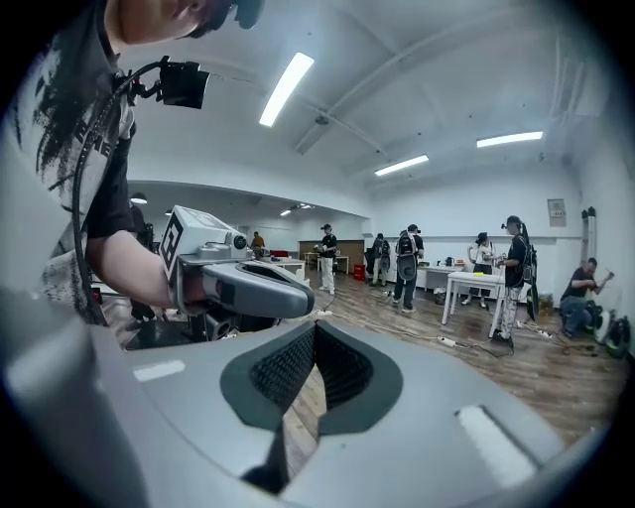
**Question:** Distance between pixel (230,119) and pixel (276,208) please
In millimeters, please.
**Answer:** 3407 millimeters

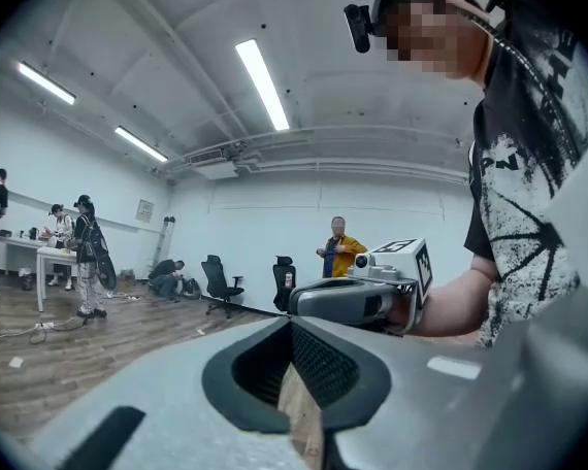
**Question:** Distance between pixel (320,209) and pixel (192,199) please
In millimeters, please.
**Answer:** 3294 millimeters

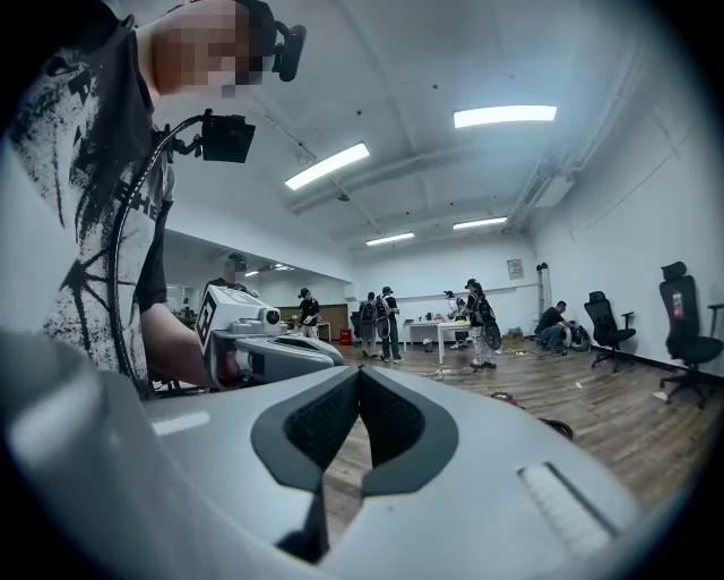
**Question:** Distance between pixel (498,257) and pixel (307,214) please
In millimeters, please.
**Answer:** 5231 millimeters

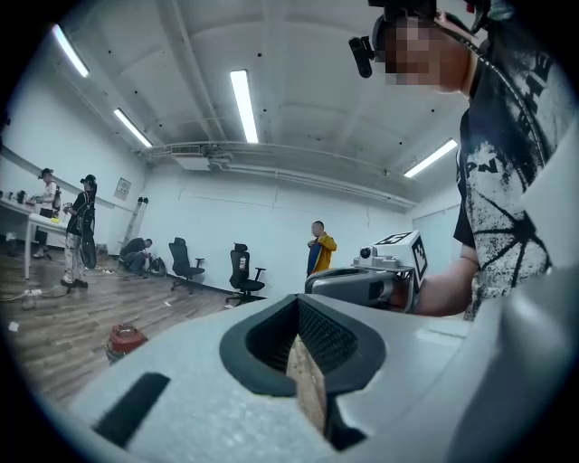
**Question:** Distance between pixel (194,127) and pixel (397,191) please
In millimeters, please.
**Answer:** 5516 millimeters

